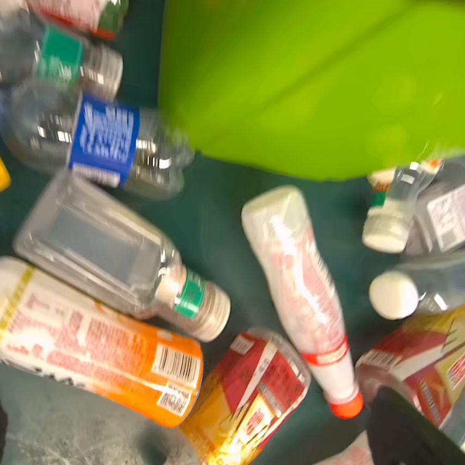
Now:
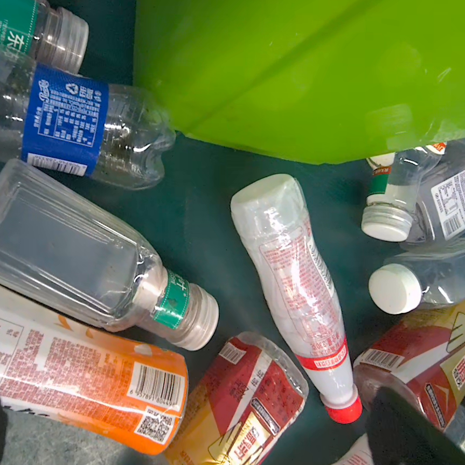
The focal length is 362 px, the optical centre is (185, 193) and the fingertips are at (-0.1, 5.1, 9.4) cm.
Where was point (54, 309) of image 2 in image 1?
[91, 296]
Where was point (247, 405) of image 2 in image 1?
[255, 388]
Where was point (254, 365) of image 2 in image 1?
[261, 354]
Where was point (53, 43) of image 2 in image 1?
[94, 76]
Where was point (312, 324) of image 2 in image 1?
[314, 321]
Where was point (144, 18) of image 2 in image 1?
[169, 52]
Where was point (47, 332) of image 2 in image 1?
[86, 313]
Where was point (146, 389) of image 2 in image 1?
[167, 366]
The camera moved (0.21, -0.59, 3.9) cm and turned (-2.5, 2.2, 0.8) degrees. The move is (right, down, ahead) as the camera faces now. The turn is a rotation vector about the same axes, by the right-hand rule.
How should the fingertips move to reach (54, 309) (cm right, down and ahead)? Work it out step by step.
Match in image 1: (91, 296)
Lens distortion: small
Without the rotation = (91, 296) rotated by (2.5, -2.2, -0.8) degrees = (79, 282)
Parallax in y = 282 - 309 = -27 px
Pixels from centre = 282 - 193 = 89 px
Depth = (focal length * move down - pixels from centre * move ahead) / parallax = (362 * (-0.59) - 89 * 3.9) / (-27) = (-213.58 - 347.1) / (-27) = -560.68 / (-27) = 20.8 cm
Right of the camera ~ -7.5 cm
Down from the camera ~ 6.2 cm
Offset = (right, down, depth) - fingertips = (-7.5, 6.2, 20.8) - (-0.1, 5.1, 9.4) = (-7.4, 1.1, 11.4) cm
If I closed now, would that point be between the fingertips? no
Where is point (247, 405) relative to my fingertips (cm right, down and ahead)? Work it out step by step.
Match in image 1: (255, 388)
Lens distortion: small
Without the rotation = (255, 388) rotated by (2.5, -2.2, -0.8) degrees = (242, 366)
Parallax in y = 366 - 405 = -39 px
Pixels from centre = 366 - 193 = 173 px
Depth = (focal length * move down - pixels from centre * move ahead) / parallax = (362 * (-0.59) - 173 * 3.9) / (-39) = (-213.58 - 674.7) / (-39) = -888.28 / (-39) = 22.8 cm
Right of the camera ~ 3.9 cm
Down from the camera ~ 12.4 cm
Offset = (right, down, depth) - fingertips = (3.9, 12.4, 22.8) - (-0.1, 5.1, 9.4) = (4.0, 7.3, 13.4) cm
If I closed now, would that point be between the fingertips? no
